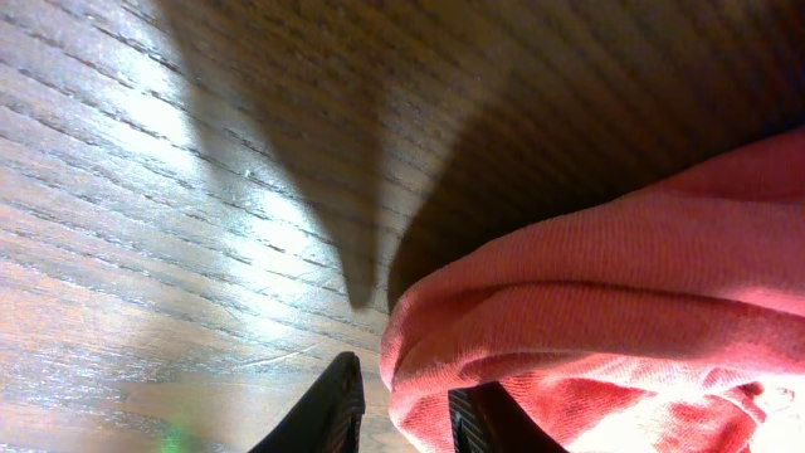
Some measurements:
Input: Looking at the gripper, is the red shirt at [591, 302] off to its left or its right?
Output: right
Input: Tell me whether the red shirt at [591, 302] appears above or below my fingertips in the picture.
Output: above
